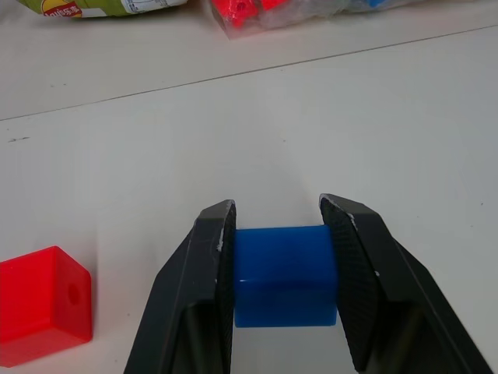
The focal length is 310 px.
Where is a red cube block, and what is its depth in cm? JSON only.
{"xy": [43, 305], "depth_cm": 9.5}
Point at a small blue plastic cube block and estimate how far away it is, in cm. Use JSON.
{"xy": [284, 273], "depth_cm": 7.6}
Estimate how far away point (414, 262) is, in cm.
6.4
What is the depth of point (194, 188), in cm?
15.7
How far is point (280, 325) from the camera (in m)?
0.085
